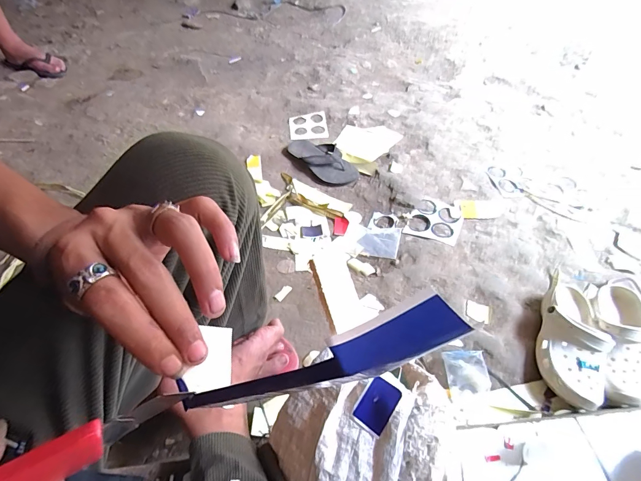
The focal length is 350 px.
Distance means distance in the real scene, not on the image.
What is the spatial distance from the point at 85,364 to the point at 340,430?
0.273 m

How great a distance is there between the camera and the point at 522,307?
745mm

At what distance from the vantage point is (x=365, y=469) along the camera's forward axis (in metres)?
0.381

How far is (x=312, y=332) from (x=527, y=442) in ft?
1.291

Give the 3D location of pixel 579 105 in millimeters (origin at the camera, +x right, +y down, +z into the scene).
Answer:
(910, -476, 1227)

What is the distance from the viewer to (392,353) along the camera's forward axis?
4.99 inches

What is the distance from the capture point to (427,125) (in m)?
1.181

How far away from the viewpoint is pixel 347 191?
104.4 cm

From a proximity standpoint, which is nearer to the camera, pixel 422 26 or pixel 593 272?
pixel 593 272

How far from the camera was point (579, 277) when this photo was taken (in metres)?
0.802

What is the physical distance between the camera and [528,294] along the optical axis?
30.16 inches

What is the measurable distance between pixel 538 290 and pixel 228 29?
1.774 metres

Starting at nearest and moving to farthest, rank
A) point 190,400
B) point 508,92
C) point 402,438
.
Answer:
point 190,400
point 402,438
point 508,92

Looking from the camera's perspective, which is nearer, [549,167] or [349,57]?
[549,167]

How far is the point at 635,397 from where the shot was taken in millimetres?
600

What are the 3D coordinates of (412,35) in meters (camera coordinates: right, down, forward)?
(0.437, -0.968, 1.650)

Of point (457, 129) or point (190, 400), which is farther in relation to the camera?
point (457, 129)

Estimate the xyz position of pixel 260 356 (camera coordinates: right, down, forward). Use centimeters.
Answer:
(-9.8, 18.9, 56.9)

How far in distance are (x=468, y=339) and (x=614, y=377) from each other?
242 millimetres

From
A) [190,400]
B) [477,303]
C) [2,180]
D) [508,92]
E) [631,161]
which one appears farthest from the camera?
[508,92]

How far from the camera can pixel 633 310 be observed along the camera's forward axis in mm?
709

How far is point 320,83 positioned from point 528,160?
81.1 centimetres

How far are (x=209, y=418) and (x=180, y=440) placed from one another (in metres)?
0.181
